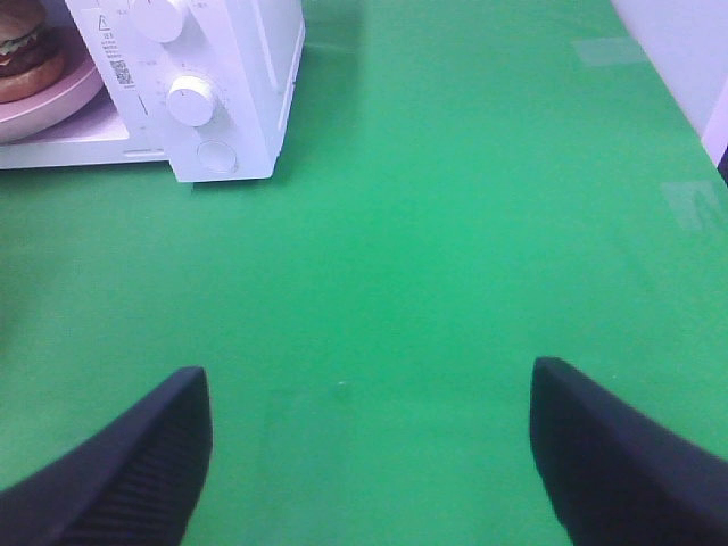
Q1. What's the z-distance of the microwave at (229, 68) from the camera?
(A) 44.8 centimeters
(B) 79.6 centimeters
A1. A

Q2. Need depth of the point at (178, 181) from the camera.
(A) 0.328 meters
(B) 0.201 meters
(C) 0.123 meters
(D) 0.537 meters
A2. D

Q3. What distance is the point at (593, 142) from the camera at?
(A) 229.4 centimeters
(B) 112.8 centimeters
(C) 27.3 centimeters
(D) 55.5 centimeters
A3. D

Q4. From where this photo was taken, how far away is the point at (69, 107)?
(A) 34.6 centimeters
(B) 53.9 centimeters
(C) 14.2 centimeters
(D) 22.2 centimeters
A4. B

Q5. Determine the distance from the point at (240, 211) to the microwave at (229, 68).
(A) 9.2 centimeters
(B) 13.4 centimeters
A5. B

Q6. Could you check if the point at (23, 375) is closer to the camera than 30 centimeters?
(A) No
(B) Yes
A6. A

